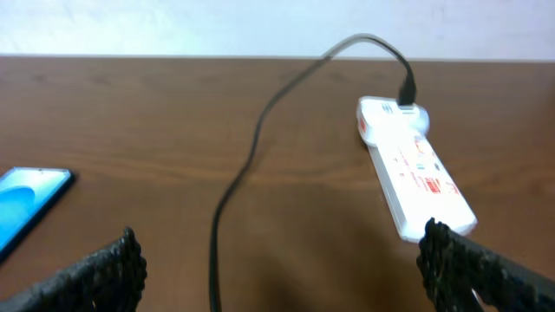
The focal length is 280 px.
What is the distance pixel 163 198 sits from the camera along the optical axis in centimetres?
29.1

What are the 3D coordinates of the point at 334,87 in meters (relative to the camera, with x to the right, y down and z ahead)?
(0.100, -0.114, 0.473)

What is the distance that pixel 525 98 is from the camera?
0.442 meters

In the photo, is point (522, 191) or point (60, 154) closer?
point (522, 191)

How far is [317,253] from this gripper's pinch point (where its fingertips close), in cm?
16.0

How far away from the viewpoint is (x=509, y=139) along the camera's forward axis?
0.363 meters

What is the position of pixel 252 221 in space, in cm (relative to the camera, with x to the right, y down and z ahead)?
(-2.1, 6.3, 26.8)

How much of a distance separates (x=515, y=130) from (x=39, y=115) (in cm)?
67.9

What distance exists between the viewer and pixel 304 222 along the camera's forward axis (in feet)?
0.875

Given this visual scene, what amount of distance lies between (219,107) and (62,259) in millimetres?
265

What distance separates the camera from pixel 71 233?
0.849ft

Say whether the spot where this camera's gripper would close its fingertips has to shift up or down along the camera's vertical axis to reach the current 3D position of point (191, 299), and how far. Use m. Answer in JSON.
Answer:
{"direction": "down", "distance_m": 0.076}

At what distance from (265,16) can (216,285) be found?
0.475 meters

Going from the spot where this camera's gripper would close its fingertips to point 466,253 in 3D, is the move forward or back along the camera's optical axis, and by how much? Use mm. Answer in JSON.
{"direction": "back", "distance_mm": 22}

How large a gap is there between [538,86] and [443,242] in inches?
22.65

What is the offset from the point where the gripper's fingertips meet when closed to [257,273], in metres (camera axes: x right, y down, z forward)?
(-0.014, 0.062, 0.134)

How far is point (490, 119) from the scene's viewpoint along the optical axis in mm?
398

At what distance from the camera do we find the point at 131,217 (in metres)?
0.272

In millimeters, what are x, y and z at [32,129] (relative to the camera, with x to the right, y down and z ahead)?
(-338, -35, 387)

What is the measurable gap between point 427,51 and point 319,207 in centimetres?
45.9

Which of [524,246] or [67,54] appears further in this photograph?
[67,54]

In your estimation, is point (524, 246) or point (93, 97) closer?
point (524, 246)

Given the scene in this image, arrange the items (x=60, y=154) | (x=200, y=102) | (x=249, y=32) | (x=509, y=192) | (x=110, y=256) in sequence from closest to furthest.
(x=110, y=256) → (x=509, y=192) → (x=60, y=154) → (x=200, y=102) → (x=249, y=32)

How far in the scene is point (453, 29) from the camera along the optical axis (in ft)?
1.727

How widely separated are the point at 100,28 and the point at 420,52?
0.637 meters

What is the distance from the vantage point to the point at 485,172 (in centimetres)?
31.6

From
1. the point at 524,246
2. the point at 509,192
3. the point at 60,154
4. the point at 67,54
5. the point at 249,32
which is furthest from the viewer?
the point at 67,54
